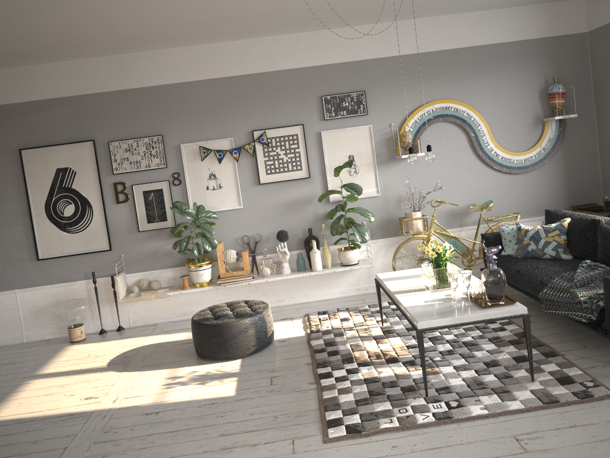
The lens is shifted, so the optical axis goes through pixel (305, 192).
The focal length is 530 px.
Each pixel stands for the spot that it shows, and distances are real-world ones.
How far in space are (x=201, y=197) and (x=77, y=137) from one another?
1500mm

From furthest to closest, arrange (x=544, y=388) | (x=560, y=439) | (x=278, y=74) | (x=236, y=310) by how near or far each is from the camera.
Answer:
(x=278, y=74), (x=236, y=310), (x=544, y=388), (x=560, y=439)

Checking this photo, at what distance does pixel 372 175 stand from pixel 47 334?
4.05 metres

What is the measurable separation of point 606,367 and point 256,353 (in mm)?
2668

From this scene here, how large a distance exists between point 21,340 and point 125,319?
117 centimetres

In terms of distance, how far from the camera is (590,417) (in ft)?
9.59

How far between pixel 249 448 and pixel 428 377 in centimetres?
133

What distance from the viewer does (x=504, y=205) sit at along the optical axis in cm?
608

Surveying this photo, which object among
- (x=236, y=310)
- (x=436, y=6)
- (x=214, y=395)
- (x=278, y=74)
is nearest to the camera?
(x=214, y=395)

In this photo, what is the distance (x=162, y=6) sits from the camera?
169 inches

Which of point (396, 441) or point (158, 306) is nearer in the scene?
point (396, 441)

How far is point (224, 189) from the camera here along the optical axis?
5881 mm

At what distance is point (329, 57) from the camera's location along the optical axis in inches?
231

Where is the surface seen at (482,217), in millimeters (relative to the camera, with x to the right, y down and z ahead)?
(2042, 288, 6073)

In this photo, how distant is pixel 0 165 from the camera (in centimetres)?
576

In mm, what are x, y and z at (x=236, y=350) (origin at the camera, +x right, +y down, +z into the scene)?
(-582, 1335, 4459)

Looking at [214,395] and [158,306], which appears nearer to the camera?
[214,395]

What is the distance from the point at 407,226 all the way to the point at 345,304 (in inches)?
43.1

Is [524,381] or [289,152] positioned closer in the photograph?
[524,381]

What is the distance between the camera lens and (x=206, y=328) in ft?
14.7

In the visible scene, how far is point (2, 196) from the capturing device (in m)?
5.78

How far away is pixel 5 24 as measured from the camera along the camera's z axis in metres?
4.24

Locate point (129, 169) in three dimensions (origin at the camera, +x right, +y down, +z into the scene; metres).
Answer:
(-1.94, -0.26, 5.81)
